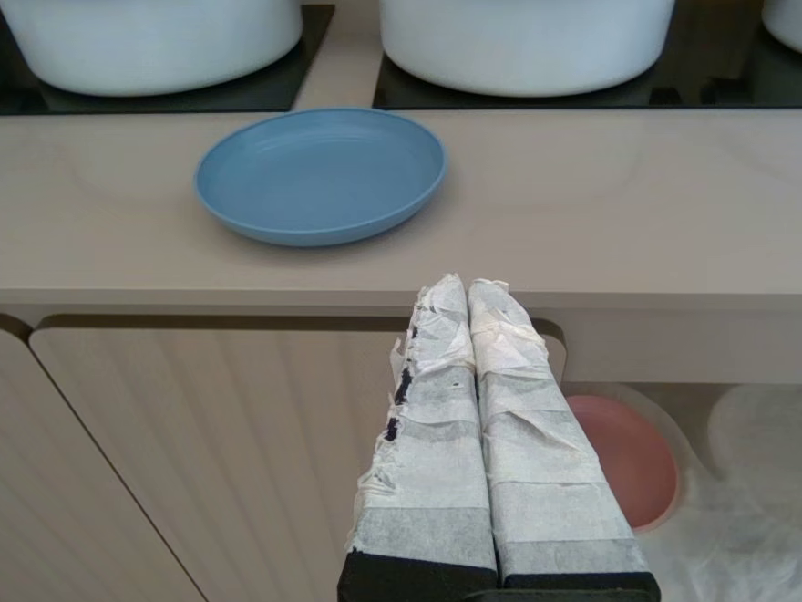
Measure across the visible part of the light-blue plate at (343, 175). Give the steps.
True size ≈ 19.7 cm
Endpoints: (193, 187), (448, 168)
Size in the image = √((448 - 193)² + (187 - 168)²) = 256 px
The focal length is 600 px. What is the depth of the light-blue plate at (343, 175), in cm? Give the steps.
Distance = focal length · true size / size in the image = 600 · 19.7 / 256 = 46.2 cm
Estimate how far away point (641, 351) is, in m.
0.44
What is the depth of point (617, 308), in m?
0.41
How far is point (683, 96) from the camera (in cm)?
59.6
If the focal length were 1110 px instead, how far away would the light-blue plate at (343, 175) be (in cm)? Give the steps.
Distance = focal length · true size / size in the image = 1110 · 19.7 / 256 = 85.4 cm
